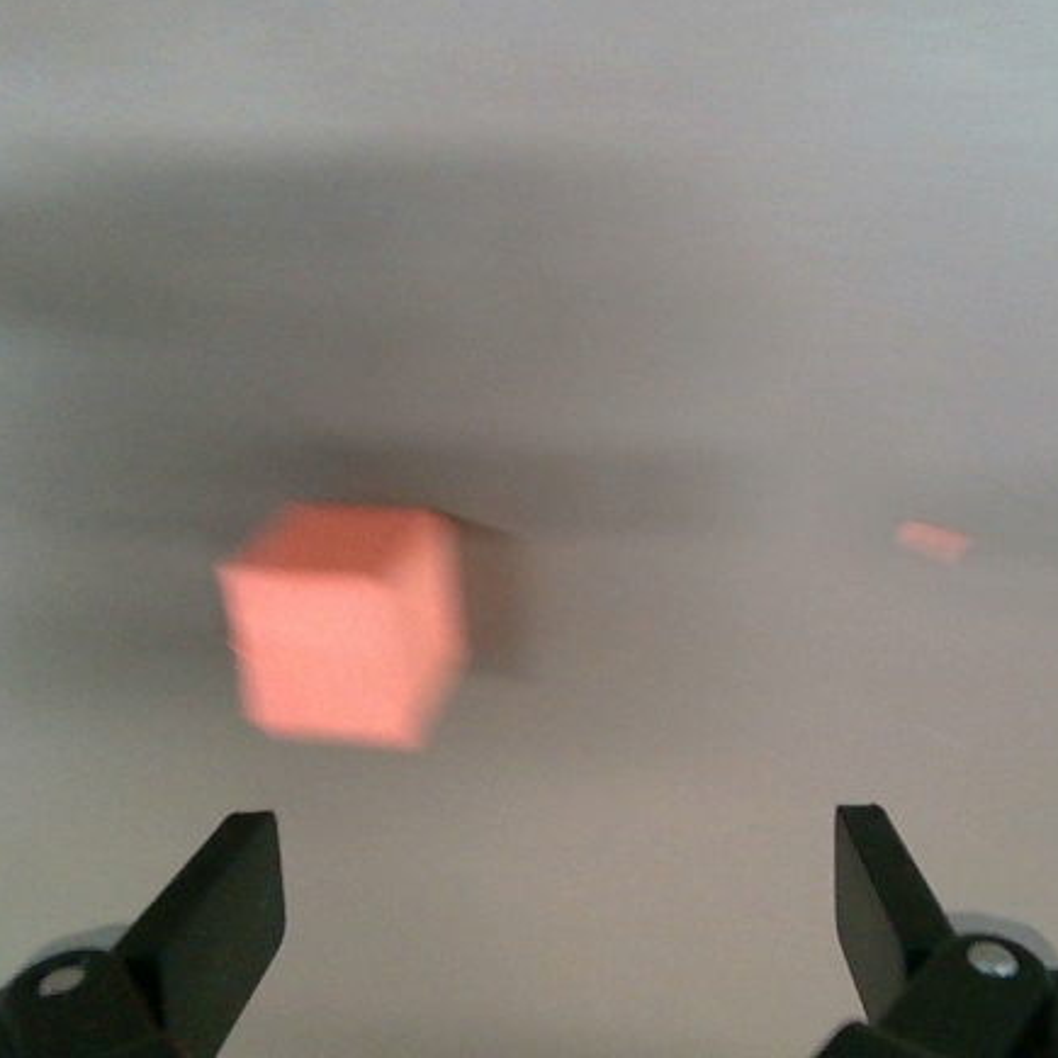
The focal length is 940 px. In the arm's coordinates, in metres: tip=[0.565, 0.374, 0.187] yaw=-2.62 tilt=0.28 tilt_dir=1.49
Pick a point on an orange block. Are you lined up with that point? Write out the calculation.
Orange block: pixel (341, 594)
Where the gripper would land: (668, 467)
Gap right in the image ~ -0.097 m
Gap up in the image ~ -0.024 m
Image right, in the arm's axes = (cos(yaw), sin(yaw)) = (cos(-2.62), sin(-2.62)) = (-0.867, -0.498)
Image up, in the arm's axes = (-sin(yaw), cos(yaw)) = (0.498, -0.867)
Move = gap right * image right + gap up * image up = -0.097 * (-0.867, -0.498) + (-0.024) * (0.498, -0.867) = (0.072, 0.069) m
Goal = tip + move = (0.565, 0.374) + (0.072, 0.069) = (0.637, 0.443) m
Distance to move = sqrt(0.072**2 + 0.069**2) = 0.100 m
Lined up (within 0.02 m)? 0.100 >= 0.02, so no
